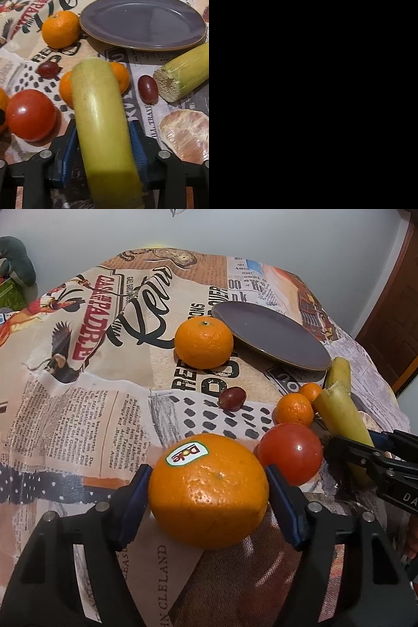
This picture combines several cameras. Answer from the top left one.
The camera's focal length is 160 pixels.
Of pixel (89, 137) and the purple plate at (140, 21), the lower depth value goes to pixel (89, 137).
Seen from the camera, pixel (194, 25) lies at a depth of 7.2 in.
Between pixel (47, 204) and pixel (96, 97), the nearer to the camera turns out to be pixel (47, 204).
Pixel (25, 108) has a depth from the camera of 4.7 in.
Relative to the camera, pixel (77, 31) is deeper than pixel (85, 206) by 4.1 in.
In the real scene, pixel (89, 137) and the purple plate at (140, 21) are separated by 7.7 in, point to point.
